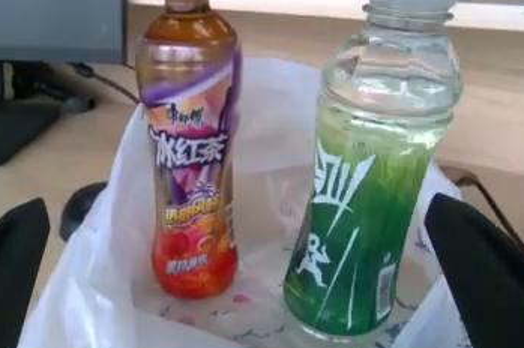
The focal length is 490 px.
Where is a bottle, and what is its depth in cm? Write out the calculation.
Location: (188, 51)
Endpoints: (147, 130), (234, 130)
Span in pixels = 234 - 147 = 87 px
Actual span ≈ 5.3 cm
Depth = focal length · actual span / span in pixels = 490 · 5.3 / 87 = 29.9 cm
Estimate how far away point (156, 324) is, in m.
0.327
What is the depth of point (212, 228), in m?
0.335
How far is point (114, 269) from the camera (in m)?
0.313
